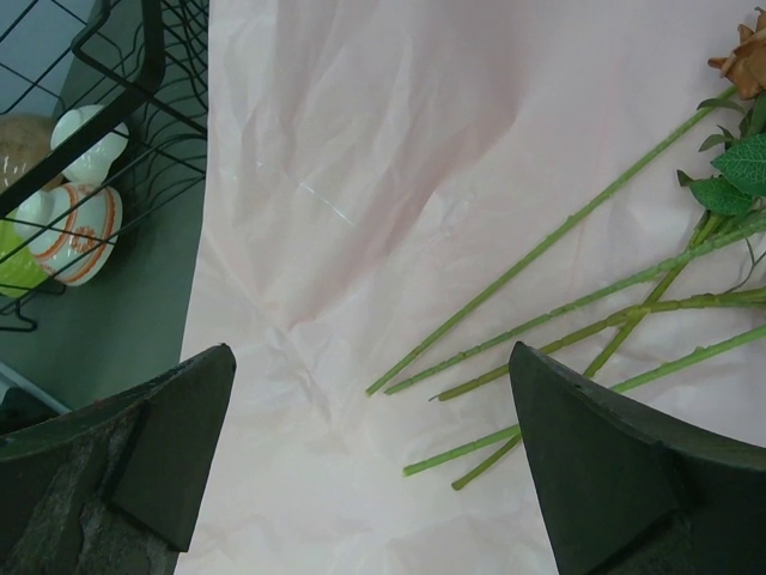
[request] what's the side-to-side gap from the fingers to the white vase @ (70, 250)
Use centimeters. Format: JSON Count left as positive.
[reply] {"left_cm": 30.1}
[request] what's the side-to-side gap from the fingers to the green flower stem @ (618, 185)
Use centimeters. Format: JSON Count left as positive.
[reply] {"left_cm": -15.4}
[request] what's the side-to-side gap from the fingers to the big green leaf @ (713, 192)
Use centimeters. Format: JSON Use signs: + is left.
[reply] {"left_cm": -17.9}
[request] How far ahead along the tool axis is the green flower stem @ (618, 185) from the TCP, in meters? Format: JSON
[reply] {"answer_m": 0.162}
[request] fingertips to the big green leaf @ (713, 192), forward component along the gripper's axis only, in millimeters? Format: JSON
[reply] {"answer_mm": 116}
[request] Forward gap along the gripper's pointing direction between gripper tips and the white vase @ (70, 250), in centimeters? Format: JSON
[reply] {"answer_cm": 24.2}
